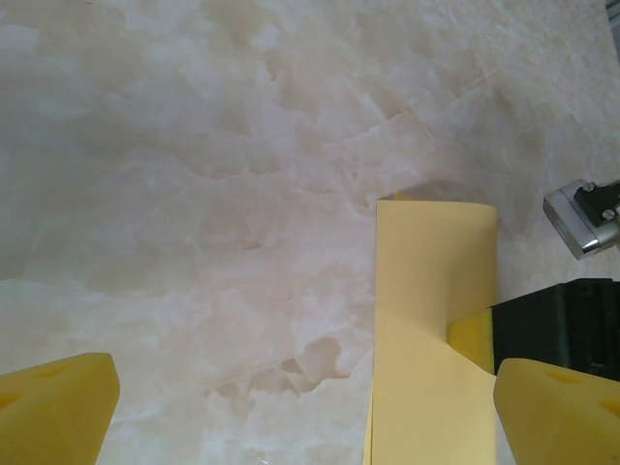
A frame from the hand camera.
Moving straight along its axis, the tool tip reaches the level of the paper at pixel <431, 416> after 0.11 m.
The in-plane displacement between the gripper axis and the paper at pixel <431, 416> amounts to 0.08 m to the right and 0.15 m down.
